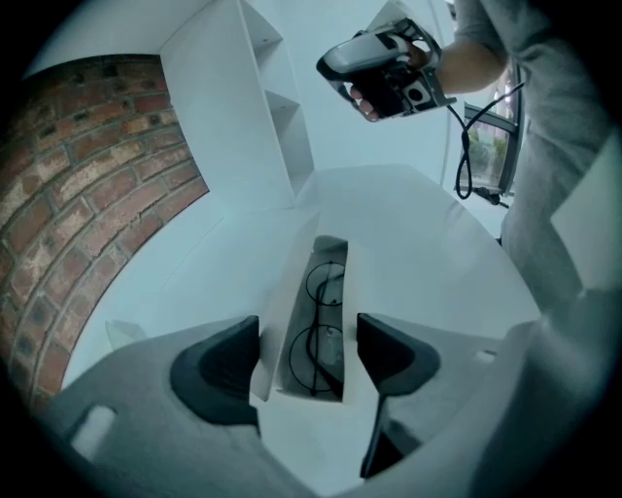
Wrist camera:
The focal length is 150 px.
Prompt: Identify the one closer to the camera: the spot at pixel (433,233) or the spot at pixel (379,213).
A. the spot at pixel (379,213)
B. the spot at pixel (433,233)
Response: B.

Prompt: The spot at pixel (237,138) is further than the spot at pixel (380,243) by how much?
A. 7.8 cm
B. 3.7 cm
Response: B.

Prompt: What is the distance between the camera and the spot at pixel (353,260)?
A. 31.6 cm
B. 18.5 cm
Response: B.

Prompt: Along the viewing direction, how far away is the spot at pixel (285,131)?
A. 43.0 cm
B. 30.0 cm
Response: A.

Prompt: Depth to the spot at pixel (218,257), please.
A. 15.0 cm
B. 25.5 cm
Response: B.

Prompt: Distance between the spot at pixel (379,213) and the spot at pixel (285,131) please
A. 44.1 cm
B. 158.4 cm
C. 83.6 cm
D. 300.2 cm
Response: A.

